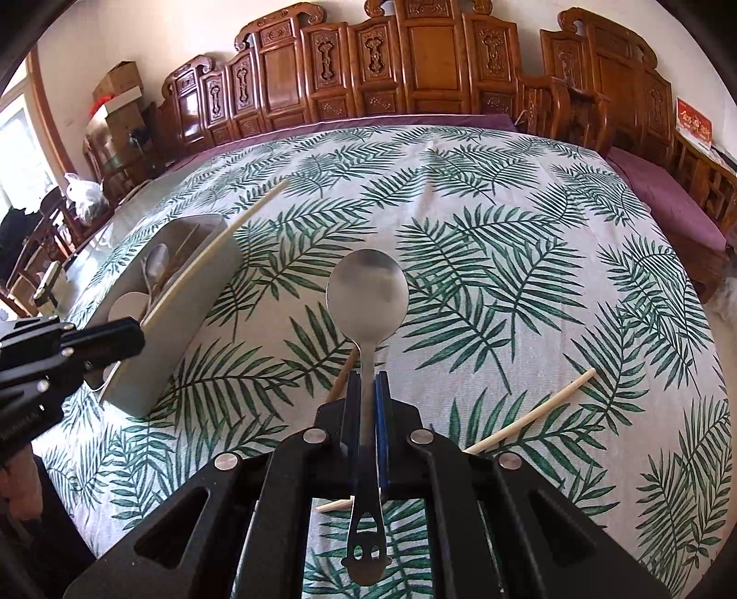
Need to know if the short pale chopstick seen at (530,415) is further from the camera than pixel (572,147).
no

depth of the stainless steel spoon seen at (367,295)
Somewhere near 146 mm.

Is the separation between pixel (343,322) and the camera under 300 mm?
yes

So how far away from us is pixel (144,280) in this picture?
Maybe 254 mm.

